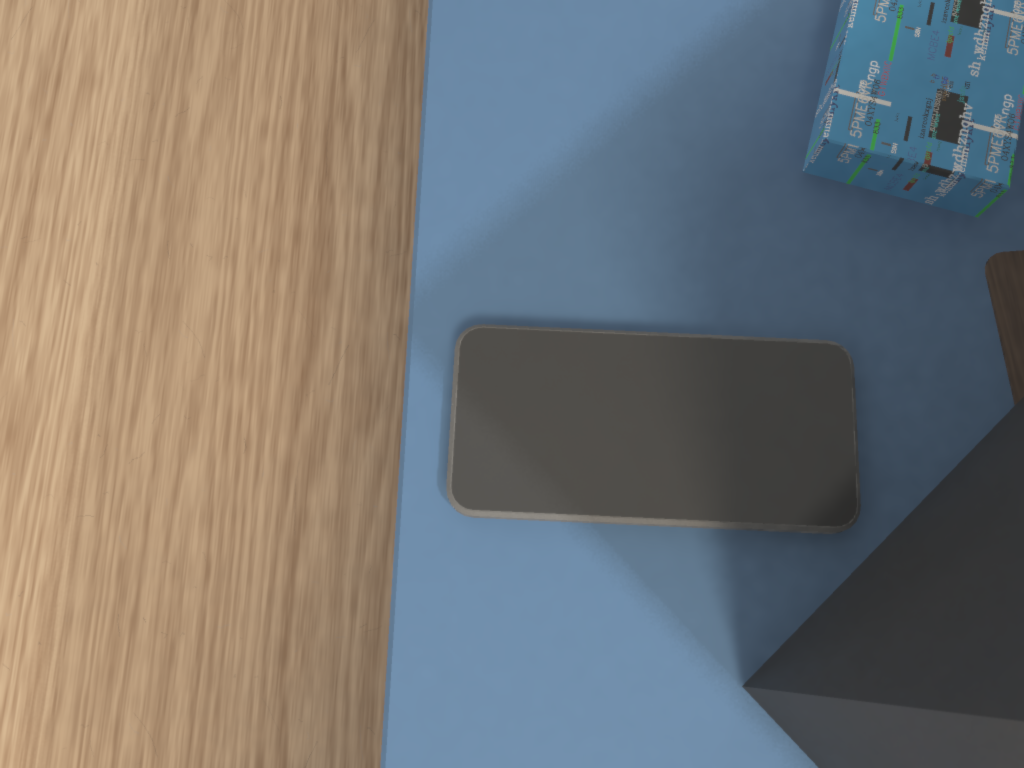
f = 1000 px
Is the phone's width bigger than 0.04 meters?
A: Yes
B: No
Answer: A
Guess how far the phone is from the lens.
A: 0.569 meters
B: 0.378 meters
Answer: B
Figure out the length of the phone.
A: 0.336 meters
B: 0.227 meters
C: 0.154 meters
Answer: C
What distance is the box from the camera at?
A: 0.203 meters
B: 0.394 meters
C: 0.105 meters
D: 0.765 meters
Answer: B
